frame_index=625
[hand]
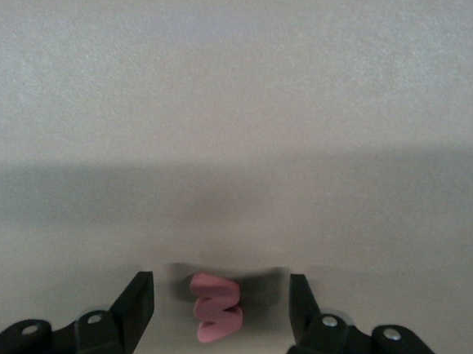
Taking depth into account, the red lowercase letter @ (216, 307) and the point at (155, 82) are 4 inches apart.
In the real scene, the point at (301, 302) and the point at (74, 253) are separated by 5 inches, point to point.
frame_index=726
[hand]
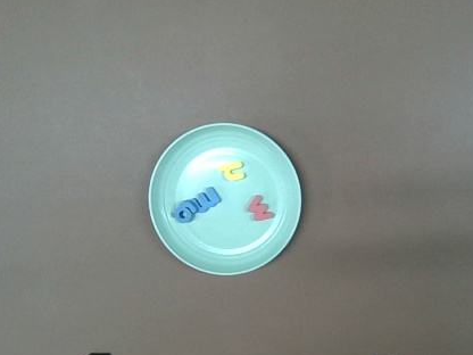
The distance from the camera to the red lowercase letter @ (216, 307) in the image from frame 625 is 6 inches.
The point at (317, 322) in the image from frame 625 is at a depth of 4 inches.
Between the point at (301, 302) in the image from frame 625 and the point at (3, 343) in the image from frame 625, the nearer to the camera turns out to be the point at (3, 343) in the image from frame 625.
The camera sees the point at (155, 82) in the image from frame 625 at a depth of 6 inches.
